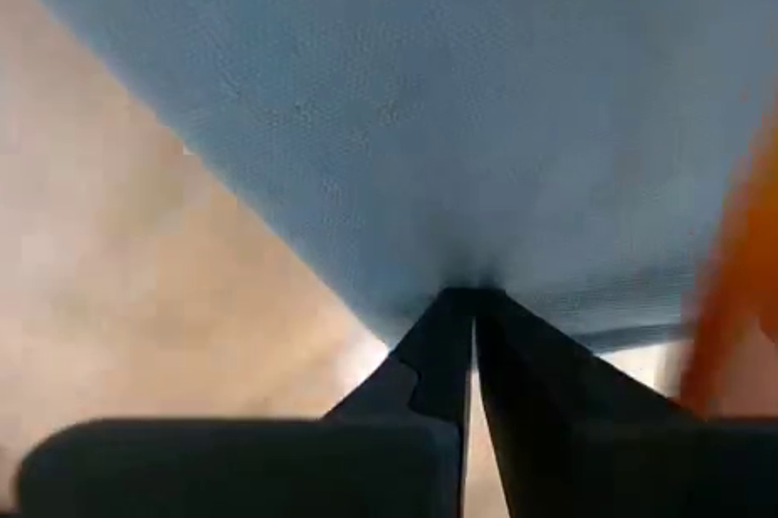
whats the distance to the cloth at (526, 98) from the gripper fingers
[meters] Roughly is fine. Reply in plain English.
Straight-line range from the fingertips to the cloth at (526, 98): 0.04 meters.
